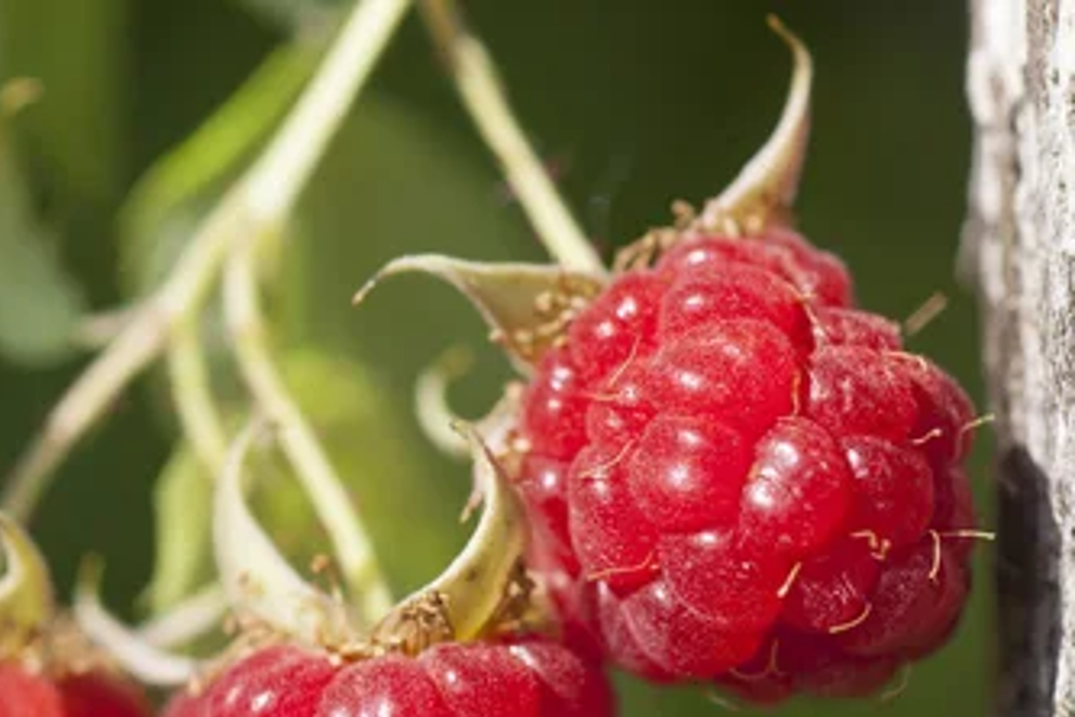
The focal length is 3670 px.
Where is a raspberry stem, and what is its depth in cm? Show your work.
Pixel: (301, 437)
Opposite edges: (227, 266), (379, 615)
Size in the image = √((379 - 227)² + (615 - 266)²) = 381 px
Real size ≈ 1.6 cm
Distance = focal length · real size / size in the image = 3670 · 1.6 / 381 = 15.4 cm
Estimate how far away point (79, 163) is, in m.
0.205
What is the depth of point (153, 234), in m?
0.194
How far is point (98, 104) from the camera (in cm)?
20.2
